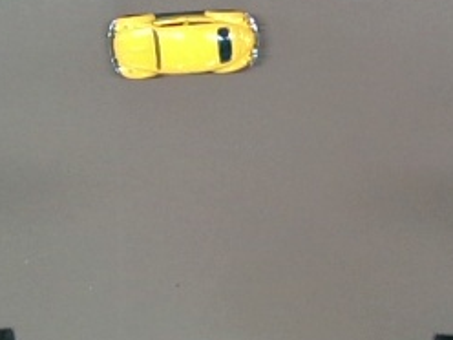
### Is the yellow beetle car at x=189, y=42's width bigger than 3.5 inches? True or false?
false

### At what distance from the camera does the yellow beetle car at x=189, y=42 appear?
Looks like 0.508 meters.

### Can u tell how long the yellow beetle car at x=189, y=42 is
It measures roughly 0.109 meters.

